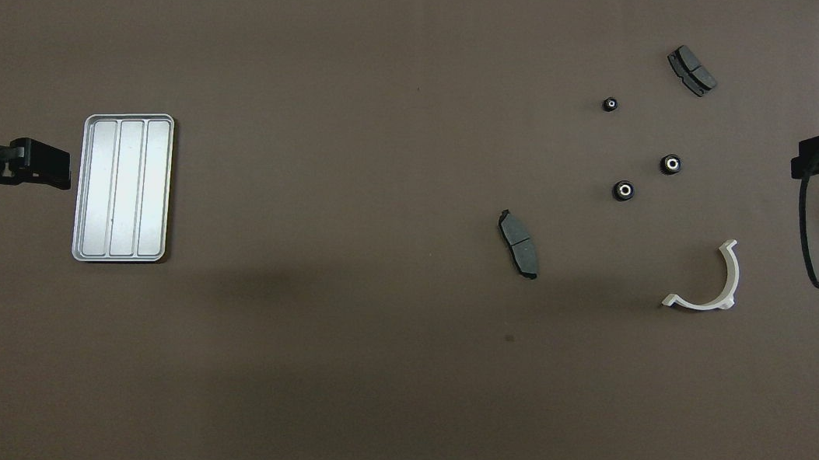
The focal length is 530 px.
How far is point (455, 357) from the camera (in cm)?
84.7
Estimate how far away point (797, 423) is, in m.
0.84
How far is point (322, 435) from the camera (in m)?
0.83
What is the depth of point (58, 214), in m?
0.86
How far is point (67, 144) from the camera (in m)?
0.89
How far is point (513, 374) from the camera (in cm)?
84.7
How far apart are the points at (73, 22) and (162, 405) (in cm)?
66.2
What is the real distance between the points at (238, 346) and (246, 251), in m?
0.15
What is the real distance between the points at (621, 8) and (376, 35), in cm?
43.0
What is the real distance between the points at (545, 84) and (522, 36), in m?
0.09
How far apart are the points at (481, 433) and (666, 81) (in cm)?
65.6
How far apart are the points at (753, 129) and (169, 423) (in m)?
1.05
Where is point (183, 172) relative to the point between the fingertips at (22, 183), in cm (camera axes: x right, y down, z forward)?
4.1, -2.2, 30.4
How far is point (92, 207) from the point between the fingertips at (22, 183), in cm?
30.9
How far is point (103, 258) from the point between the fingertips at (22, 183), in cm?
31.3
